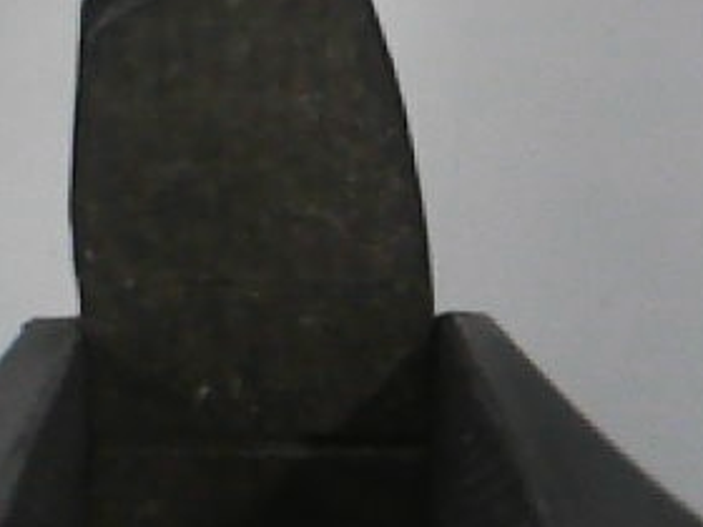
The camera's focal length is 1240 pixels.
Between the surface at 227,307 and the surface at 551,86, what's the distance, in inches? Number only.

71.6

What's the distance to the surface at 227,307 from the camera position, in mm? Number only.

122

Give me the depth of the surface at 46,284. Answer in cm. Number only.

160.0

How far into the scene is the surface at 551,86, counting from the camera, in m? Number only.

1.893

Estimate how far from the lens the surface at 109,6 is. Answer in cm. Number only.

12.3

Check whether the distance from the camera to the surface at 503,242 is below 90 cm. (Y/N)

N

